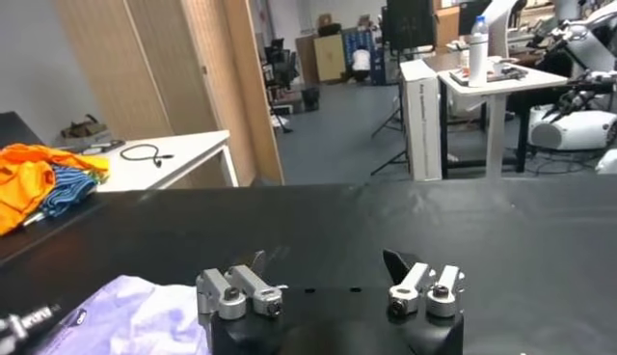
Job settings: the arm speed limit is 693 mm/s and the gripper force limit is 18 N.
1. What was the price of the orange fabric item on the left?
The photo cannot show its price.
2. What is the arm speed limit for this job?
693 mm/s
3. What distance separates the shirt at pixel (136, 314) from the camera? A rough figure will do.
Estimated at 0.4 m.
4. Measure point (433, 176) to point (598, 80), straight line. A rough figure will do.
roughly 0.7 m
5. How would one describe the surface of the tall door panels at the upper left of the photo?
Plain, with a wood-like finish
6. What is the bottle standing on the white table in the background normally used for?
Holding a drink
7. how far is it point (137, 91) to the shirt at pixel (136, 314)
A rough figure will do.
Roughly 2.3 m in a straight line.
